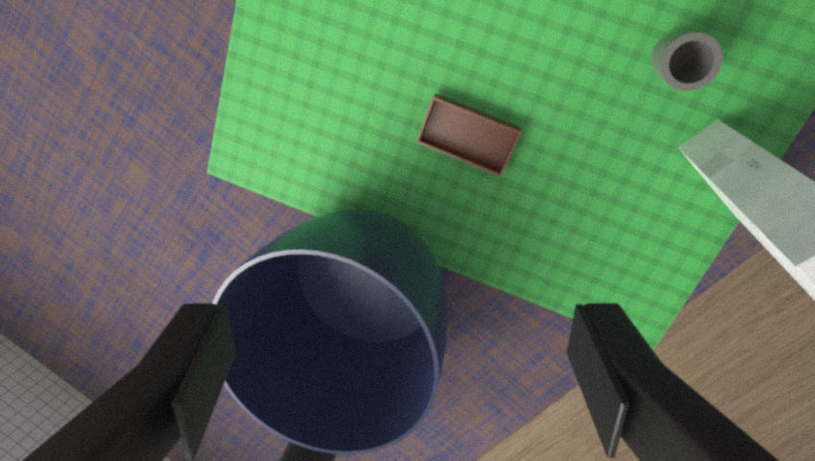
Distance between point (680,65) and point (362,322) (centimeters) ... 30.3
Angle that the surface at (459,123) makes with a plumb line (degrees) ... 90
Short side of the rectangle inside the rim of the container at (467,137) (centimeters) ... 3.1
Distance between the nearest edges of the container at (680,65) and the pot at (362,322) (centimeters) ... 18.3
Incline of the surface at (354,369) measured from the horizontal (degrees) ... 77
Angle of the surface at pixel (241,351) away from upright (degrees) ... 2
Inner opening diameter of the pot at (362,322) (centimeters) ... 15.0
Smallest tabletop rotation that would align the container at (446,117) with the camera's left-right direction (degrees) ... 20
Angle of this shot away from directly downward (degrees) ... 26
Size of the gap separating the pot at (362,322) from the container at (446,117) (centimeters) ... 6.0
